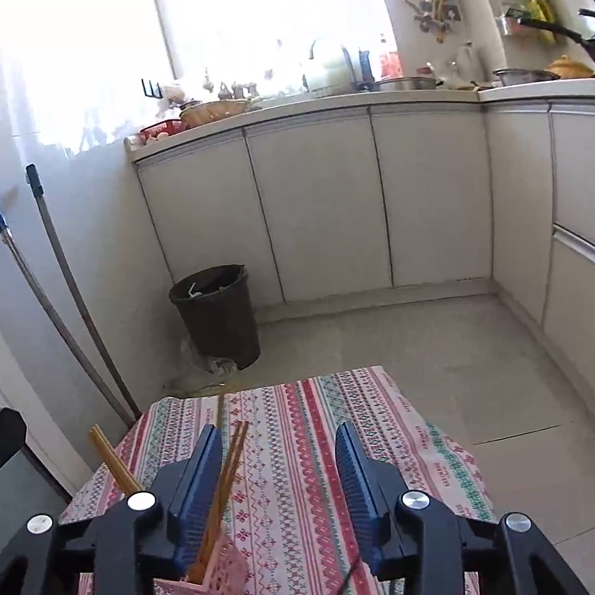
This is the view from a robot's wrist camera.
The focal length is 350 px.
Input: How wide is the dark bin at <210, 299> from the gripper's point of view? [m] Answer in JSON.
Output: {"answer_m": 0.217}
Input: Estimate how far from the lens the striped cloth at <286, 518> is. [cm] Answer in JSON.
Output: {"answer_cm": 40.1}
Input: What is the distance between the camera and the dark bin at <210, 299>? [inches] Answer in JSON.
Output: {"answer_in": 39.7}
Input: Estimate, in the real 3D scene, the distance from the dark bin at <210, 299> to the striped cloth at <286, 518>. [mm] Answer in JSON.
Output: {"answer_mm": 732}
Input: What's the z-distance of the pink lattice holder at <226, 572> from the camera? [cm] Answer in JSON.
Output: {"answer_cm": 29.5}
